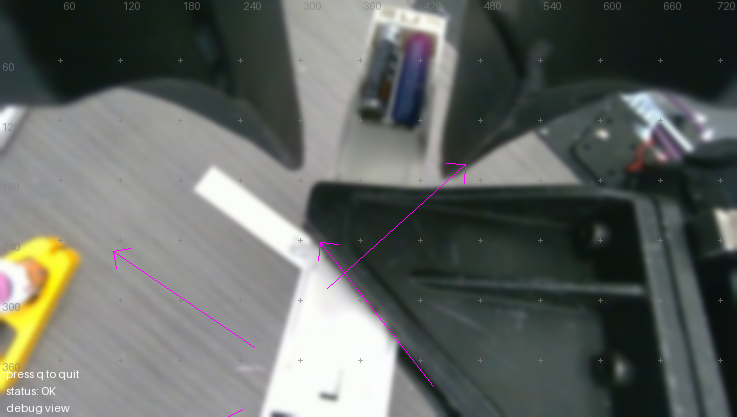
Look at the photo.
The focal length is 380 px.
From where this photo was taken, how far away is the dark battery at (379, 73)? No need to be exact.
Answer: 132 millimeters
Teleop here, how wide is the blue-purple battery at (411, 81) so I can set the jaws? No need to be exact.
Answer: 10 millimeters
